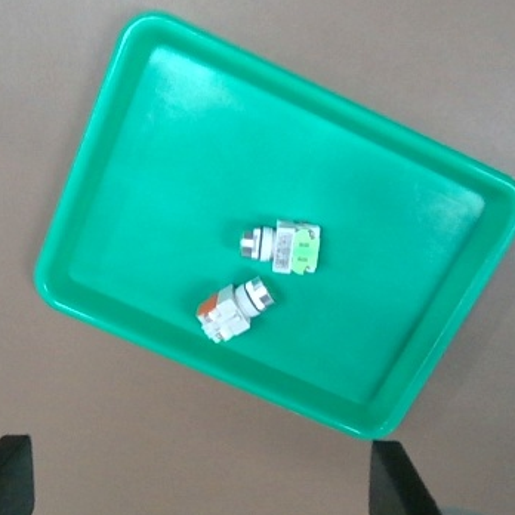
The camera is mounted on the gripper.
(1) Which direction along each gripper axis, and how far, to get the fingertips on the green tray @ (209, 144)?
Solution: 1.4 cm to the left / 12.7 cm up / 30.9 cm forward
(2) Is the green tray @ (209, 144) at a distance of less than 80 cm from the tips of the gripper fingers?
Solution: yes
